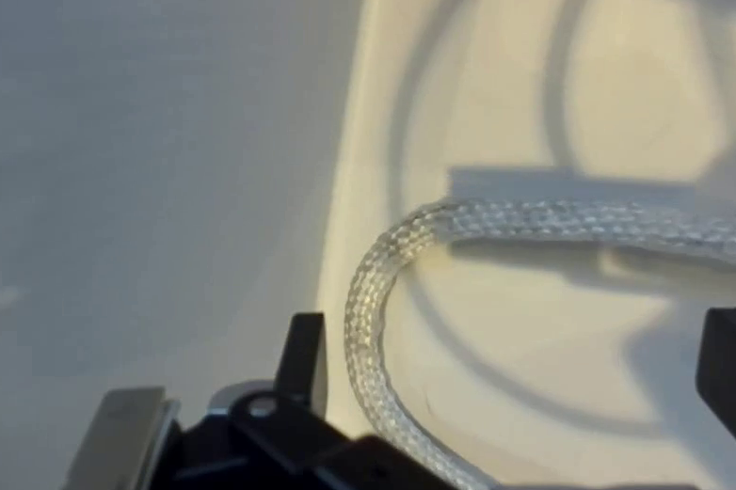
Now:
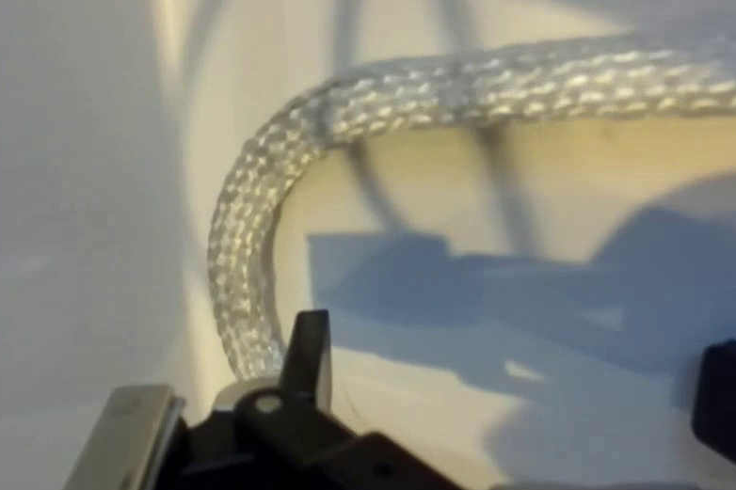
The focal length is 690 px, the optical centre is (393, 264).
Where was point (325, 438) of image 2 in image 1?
on the gripper
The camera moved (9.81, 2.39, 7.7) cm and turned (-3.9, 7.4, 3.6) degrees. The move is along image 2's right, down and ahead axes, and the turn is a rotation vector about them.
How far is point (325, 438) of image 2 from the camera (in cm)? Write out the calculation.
In image 1: it moves with the camera, so can't triangulate
Depth ≈ 10.4 cm
